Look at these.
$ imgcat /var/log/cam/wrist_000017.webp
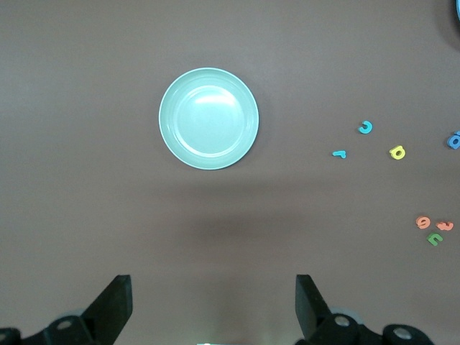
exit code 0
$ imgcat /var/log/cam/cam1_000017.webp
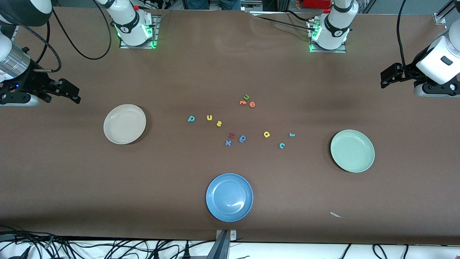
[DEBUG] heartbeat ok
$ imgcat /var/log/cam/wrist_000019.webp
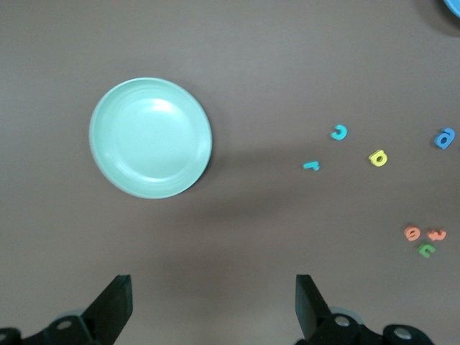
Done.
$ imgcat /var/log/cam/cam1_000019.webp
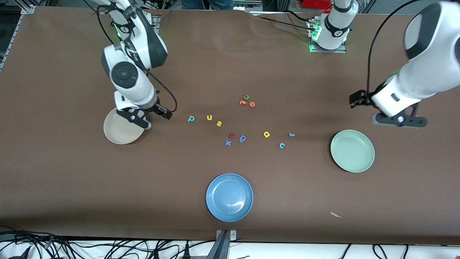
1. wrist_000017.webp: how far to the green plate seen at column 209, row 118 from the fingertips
43.8 centimeters
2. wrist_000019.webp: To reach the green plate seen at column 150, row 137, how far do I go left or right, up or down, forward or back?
Left: 12.8 centimeters / up: 9.9 centimeters / forward: 31.6 centimeters
